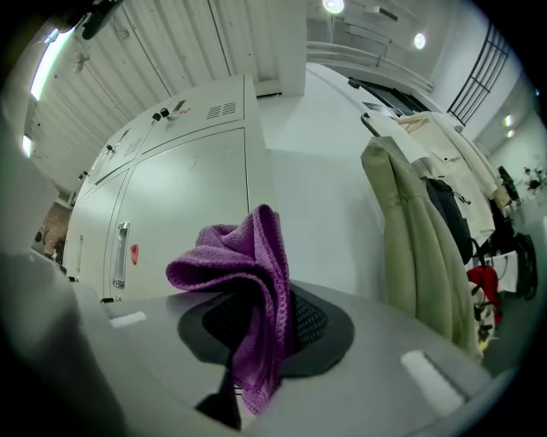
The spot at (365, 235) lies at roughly 54.9 cm from the camera.
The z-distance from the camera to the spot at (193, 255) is 8.4 cm.
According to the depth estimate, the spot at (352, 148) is 74.9 cm from the camera.
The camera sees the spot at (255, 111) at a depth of 22.3 cm.
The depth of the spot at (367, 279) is 47.9 cm.
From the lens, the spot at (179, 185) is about 16.7 cm away.
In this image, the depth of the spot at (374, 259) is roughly 50.5 cm.
